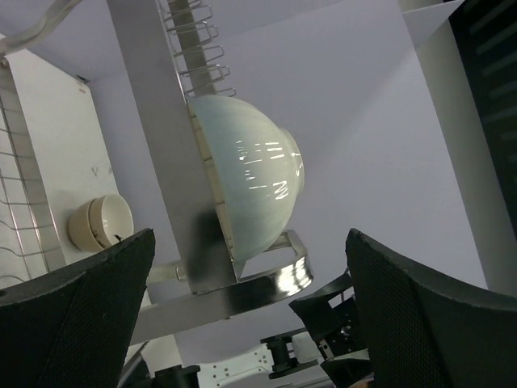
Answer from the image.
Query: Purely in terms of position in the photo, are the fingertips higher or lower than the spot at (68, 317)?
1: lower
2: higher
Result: 2
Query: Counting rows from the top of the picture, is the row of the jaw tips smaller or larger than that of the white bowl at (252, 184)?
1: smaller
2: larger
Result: 2
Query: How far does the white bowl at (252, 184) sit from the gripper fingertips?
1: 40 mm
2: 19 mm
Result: 1
